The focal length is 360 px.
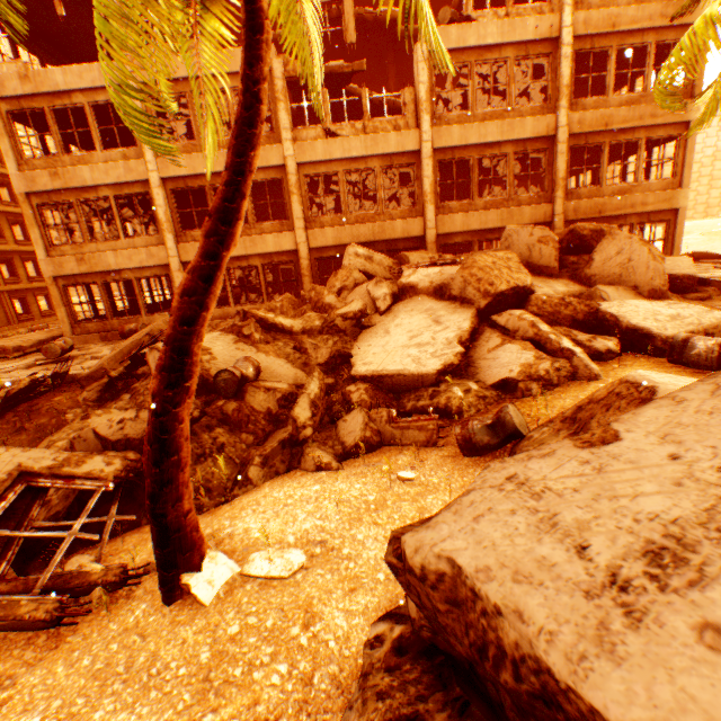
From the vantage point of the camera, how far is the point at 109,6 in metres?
3.12

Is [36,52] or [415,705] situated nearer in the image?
[415,705]

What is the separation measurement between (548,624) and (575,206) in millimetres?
16499

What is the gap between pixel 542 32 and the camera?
12.4m

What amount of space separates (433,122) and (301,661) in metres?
15.5

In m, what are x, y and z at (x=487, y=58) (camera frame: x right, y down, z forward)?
(4.45, -10.63, 12.67)

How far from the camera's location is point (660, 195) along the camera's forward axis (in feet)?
46.0

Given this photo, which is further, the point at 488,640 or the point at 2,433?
the point at 2,433

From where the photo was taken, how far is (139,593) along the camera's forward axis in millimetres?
3328

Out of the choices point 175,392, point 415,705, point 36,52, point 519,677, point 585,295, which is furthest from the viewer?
point 36,52

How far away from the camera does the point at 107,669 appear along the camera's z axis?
2.58 m

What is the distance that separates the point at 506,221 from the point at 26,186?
17.9m

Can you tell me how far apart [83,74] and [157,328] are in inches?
403

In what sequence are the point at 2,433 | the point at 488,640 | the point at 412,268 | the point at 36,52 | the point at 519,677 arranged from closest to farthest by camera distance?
the point at 519,677 → the point at 488,640 → the point at 2,433 → the point at 412,268 → the point at 36,52

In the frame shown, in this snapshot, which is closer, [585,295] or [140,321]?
[585,295]

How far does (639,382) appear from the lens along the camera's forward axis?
3621 millimetres

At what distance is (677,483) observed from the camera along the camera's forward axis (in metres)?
1.36

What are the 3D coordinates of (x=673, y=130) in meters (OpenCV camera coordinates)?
(11.71, -8.63, 13.50)

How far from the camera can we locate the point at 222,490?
5.08m

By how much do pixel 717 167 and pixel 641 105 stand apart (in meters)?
65.1

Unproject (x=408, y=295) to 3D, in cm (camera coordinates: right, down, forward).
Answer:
(141, -191, 1062)

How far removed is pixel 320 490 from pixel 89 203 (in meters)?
18.8

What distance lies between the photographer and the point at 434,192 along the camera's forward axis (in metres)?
13.8
